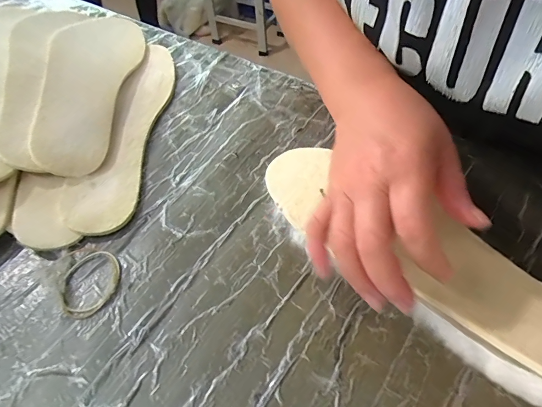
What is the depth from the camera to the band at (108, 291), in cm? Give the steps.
Opposite edges: (63, 311), (117, 258)
Actual size parallel to the image plane ≈ 6.1 cm
Apparent size = √((117 - 63)² + (311 - 258)²) = 76 px
Focal length ≈ 370 px
Distance = focal length × actual size / apparent size = 370 × 6.1 / 76 = 29.7 cm
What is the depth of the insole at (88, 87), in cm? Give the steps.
Opposite edges: (112, 17), (51, 173)
Actual size parallel to the image plane ≈ 18.6 cm
Apparent size = √((112 - 51)² + (173 - 17)²) = 168 px
Distance = focal length × actual size / apparent size = 370 × 18.6 / 168 = 41.0 cm
